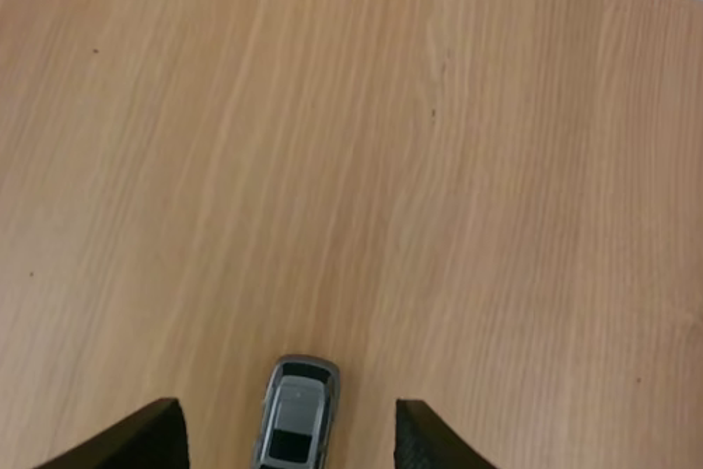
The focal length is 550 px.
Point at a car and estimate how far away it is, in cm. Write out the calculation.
Pixel: (303, 385)
Edges: (255, 443), (326, 457)
Span in pixels = √((326 - 255)² + (457 - 443)²) = 72 px
Actual span ≈ 2.5 cm
Distance from the camera = focal length · actual span / span in pixels = 550 · 2.5 / 72 = 19.1 cm
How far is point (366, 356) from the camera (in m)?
0.219
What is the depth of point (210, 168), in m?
0.227
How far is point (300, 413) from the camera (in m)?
0.191
